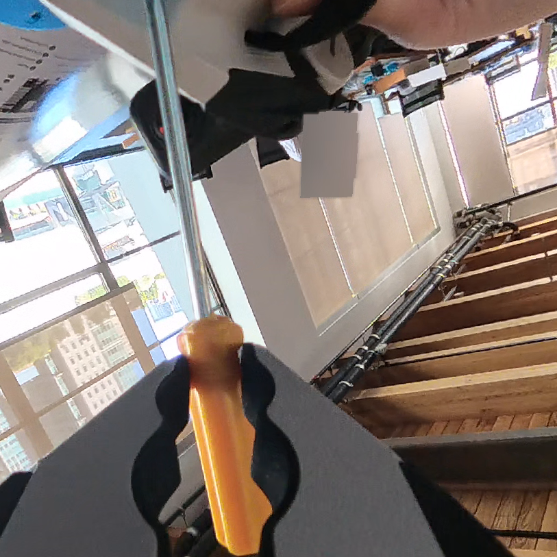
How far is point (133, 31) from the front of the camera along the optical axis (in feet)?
0.489

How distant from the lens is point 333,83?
0.777 feet

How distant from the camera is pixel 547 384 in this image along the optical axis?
4.248 meters

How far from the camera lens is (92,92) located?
1.207 feet

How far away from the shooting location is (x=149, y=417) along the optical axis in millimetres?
103

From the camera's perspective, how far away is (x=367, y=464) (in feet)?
0.304

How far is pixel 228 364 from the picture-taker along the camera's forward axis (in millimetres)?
138

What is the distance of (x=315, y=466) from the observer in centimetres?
9.1

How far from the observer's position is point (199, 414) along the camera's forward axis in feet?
0.462
